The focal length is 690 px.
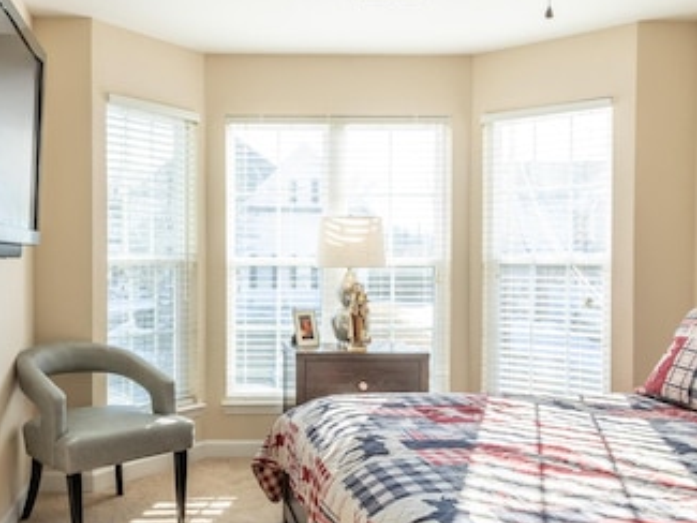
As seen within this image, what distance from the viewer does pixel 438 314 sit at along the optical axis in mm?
4357

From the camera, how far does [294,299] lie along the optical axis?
4.30m

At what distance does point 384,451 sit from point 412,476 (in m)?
0.25

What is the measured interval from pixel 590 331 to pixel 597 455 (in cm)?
206

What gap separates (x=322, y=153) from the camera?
430cm

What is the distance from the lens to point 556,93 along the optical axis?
160 inches

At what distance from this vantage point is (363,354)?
3689 millimetres

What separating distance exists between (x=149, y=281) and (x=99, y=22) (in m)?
1.44

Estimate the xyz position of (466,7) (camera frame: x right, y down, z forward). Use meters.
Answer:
(0.58, -1.26, 3.51)

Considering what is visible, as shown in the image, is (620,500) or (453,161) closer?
(620,500)

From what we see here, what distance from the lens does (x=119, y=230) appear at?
149 inches

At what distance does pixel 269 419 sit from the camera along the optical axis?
14.0ft

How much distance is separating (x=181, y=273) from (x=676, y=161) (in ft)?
9.29

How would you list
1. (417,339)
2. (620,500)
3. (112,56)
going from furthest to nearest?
(417,339)
(112,56)
(620,500)

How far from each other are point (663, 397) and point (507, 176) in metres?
1.79

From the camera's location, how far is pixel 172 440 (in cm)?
308

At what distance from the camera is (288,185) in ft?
14.0

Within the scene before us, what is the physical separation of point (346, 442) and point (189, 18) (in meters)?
2.43

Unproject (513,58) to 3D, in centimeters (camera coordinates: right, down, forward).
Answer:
(97, -121, 422)

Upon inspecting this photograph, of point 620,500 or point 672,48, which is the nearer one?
point 620,500

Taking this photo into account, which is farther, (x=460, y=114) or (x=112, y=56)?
(x=460, y=114)

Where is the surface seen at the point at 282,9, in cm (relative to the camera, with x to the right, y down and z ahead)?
(-34, -126, 346)

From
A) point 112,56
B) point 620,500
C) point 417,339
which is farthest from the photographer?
point 417,339
